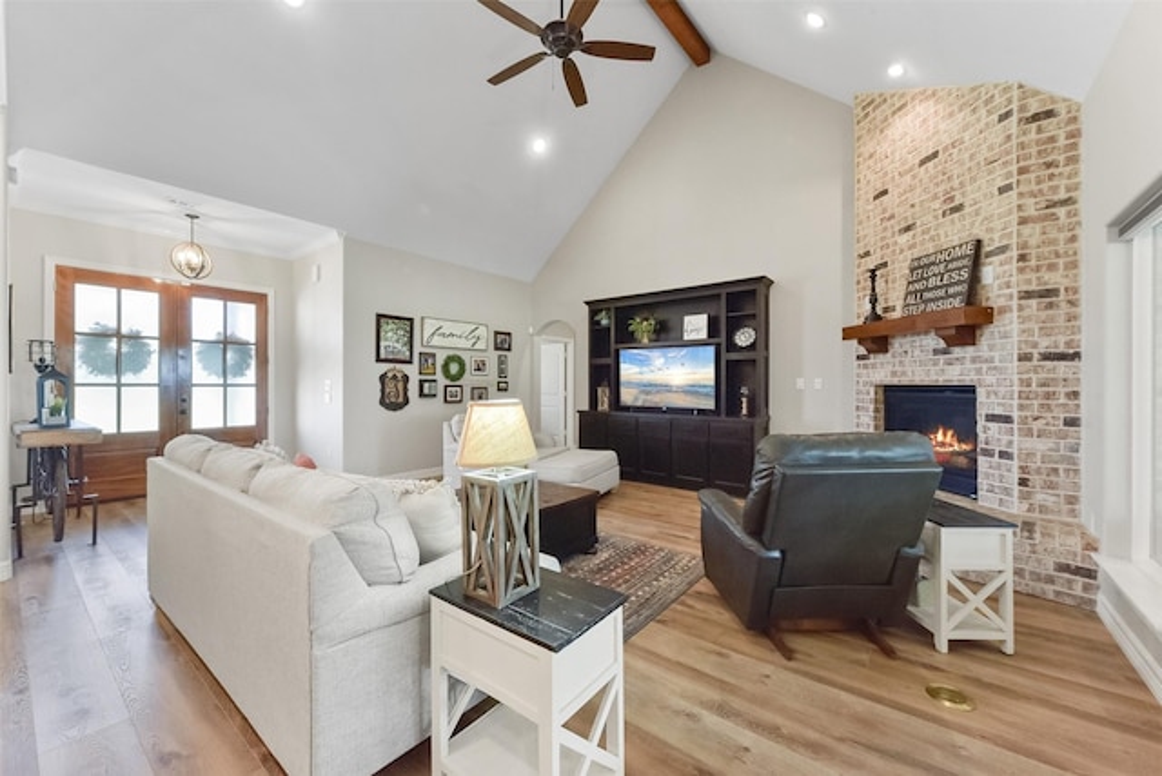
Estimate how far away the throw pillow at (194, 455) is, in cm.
242.4
